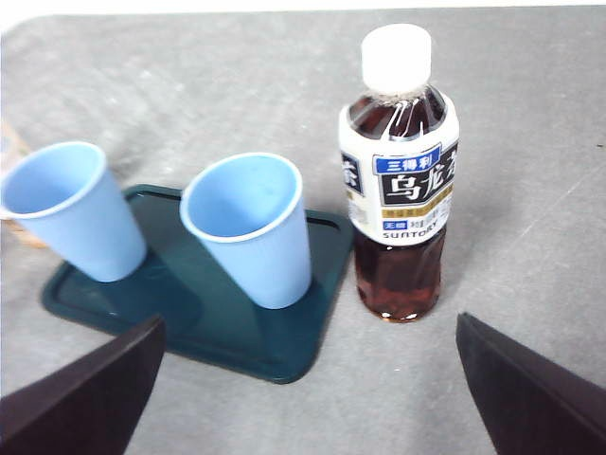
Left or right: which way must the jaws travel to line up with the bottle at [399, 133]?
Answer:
right
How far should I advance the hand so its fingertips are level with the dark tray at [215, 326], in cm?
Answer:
18.8
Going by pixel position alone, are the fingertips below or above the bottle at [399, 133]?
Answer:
below
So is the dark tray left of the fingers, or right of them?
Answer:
left
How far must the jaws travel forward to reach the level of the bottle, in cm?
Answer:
9.7
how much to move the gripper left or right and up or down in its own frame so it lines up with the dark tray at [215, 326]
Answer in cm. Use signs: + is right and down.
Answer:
-7.7, 12.8
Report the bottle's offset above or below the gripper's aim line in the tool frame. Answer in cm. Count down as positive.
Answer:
-4.1
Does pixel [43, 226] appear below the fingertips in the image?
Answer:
no
